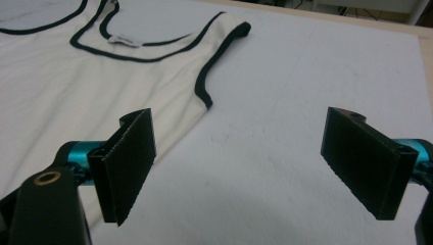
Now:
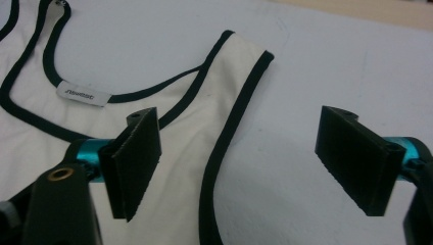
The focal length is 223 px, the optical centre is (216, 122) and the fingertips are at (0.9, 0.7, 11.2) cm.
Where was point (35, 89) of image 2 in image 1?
[93, 40]
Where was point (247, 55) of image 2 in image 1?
[234, 23]
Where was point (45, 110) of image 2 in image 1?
[100, 48]
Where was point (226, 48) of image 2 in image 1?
[220, 18]
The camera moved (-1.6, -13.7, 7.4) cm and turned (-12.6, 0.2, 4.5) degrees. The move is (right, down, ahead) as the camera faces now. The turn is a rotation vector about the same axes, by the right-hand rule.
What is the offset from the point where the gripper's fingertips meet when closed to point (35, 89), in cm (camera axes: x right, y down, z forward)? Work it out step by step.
Match in image 1: (93, 40)
Lens distortion: small
Without the rotation = (93, 40) rotated by (12.6, -0.2, -4.5) degrees = (69, -10)
Disparity in y = -10 − 89 = -99 px
Pixels from centre = -10 − 122 = -132 px
Depth = (focal length × move down − pixels from centre × move ahead) ÷ disparity = (223 × (-13.7) − (-132) × 7.4) ÷ (-99) = (-3055.1 − (-976.8)) ÷ (-99) = -2078.3 ÷ (-99) = 21.0 cm
Right of the camera ≈ -17.3 cm
Down from the camera ≈ -3.1 cm
Offset = (right, down, depth) − fingertips = (-17.3, -3.1, 21.0) − (0.9, 0.7, 11.2) = (-18.2, -3.8, 9.8) cm
Would closing now pinch that exact spot? no
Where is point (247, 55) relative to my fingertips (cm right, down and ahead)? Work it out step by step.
Match in image 1: (234, 23)
Lens distortion: small
Without the rotation = (234, 23) rotated by (12.6, -0.2, -4.5) degrees = (225, -44)
Disparity in y = -44 − 55 = -99 px
Pixels from centre = -44 − 122 = -166 px
Depth = (focal length × move down − pixels from centre × move ahead) ÷ disparity = (223 × (-13.7) − (-166) × 7.4) ÷ (-99) = (-3055.1 − (-1228.4)) ÷ (-99) = -1826.7 ÷ (-99) = 18.5 cm
Right of the camera = (x − centre x) × depth ÷ focal length = (247 − 216) × 18.5 ÷ 223 = 2.6 cm
Down from the camera = (y − centre y) × depth ÷ focal length = (55 − 122) × 18.5 ÷ 223 = -5.6 cm
Offset = (right, down, depth) − fingertips = (2.6, -5.6, 18.5) − (0.9, 0.7, 11.2) = (1.7, -6.3, 7.3) cm
Would closing now pinch that exact spot? no
